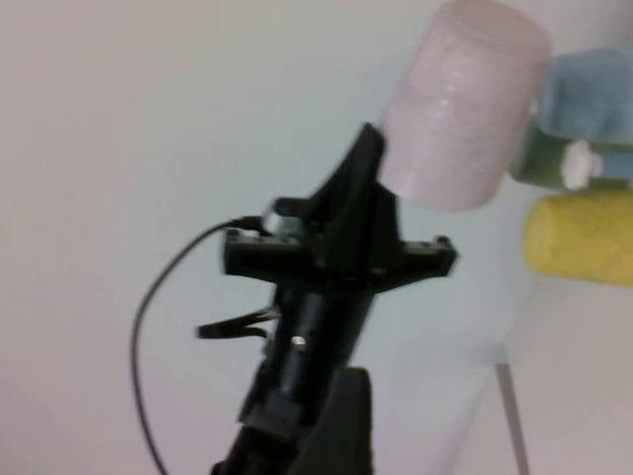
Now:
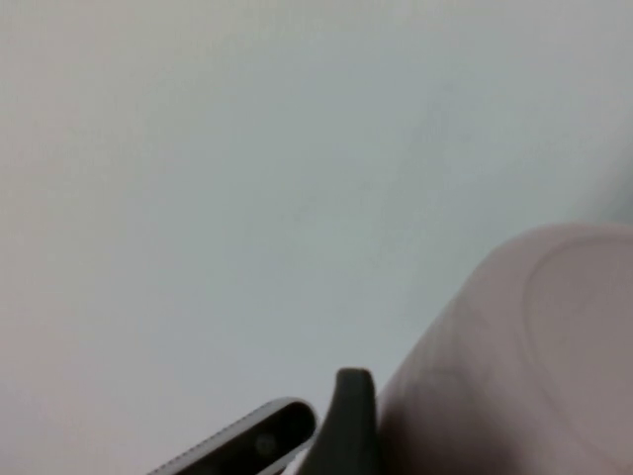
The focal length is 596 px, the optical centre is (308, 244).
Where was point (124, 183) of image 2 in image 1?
[82, 142]
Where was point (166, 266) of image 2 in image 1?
[121, 201]
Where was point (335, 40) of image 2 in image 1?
[186, 21]
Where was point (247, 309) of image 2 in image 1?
[182, 226]
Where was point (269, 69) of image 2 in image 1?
[152, 48]
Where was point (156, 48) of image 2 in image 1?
[84, 49]
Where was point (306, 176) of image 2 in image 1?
[192, 116]
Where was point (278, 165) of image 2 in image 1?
[173, 111]
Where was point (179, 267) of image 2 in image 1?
[130, 200]
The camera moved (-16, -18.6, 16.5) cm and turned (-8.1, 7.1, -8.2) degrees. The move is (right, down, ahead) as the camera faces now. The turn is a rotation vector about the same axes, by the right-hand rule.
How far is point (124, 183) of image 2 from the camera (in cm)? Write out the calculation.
Match in image 1: (82, 142)
Lens distortion: small
Without the rotation = (82, 142) rotated by (8.1, -7.1, 8.2) degrees = (7, 3)
Parallax in y = 3 - 183 = -180 px
Pixels from centre = 3 - 244 = -241 px
Depth = (focal length · move down - pixels from centre · move ahead) / parallax = (596 · (-18.6) - (-241) · 16.5) / (-180) = (-11085.6 - (-3976.5)) / (-180) = -7109.1 / (-180) = 39.5 cm
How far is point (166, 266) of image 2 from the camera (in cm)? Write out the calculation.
Match in image 1: (121, 201)
Lens distortion: small
Without the rotation = (121, 201) rotated by (8.1, -7.1, 8.2) degrees = (46, 77)
Parallax in y = 77 - 266 = -189 px
Pixels from centre = 77 - 244 = -167 px
Depth = (focal length · move down - pixels from centre · move ahead) / parallax = (596 · (-18.6) - (-167) · 16.5) / (-189) = (-11085.6 - (-2755.5)) / (-189) = -8330.1 / (-189) = 44.1 cm
